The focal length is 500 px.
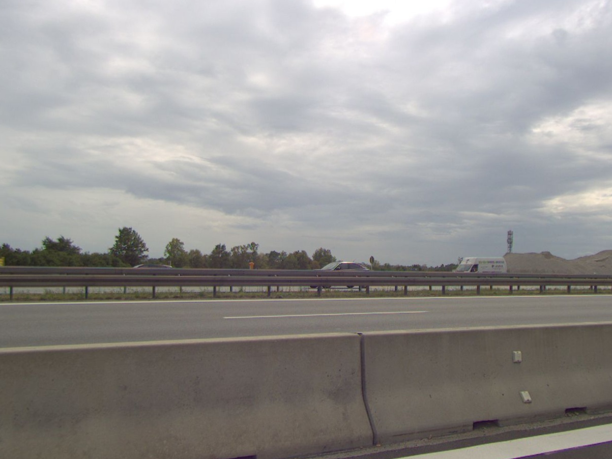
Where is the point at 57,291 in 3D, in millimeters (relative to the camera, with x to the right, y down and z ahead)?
(-7579, 1812, 15007)

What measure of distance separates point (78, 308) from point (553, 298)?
16271 millimetres

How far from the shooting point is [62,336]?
817 cm

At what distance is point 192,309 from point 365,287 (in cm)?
892

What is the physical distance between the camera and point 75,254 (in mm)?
64577

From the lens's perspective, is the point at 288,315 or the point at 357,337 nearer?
the point at 357,337

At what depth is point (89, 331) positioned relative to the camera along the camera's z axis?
8.73 metres

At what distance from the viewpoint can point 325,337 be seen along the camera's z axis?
877cm

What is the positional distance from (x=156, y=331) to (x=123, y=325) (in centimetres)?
91

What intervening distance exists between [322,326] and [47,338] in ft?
16.3

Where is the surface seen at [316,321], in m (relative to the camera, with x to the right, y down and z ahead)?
(0.23, 1.92, 10.83)

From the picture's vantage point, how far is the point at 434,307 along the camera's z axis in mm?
14374

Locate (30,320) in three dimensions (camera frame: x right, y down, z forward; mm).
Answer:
(-5448, 1720, 9680)

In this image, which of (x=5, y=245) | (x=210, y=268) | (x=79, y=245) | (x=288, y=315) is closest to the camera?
(x=288, y=315)

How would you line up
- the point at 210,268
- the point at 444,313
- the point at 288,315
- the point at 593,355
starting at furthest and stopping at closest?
the point at 210,268 > the point at 444,313 > the point at 288,315 > the point at 593,355

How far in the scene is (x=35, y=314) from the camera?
35.3 feet

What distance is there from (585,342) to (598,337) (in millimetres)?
267

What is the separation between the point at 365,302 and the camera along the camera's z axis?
15403 mm

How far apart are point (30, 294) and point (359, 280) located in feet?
36.5

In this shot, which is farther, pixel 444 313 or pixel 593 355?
pixel 444 313

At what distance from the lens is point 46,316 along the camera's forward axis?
10.4 metres

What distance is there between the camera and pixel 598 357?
5420mm
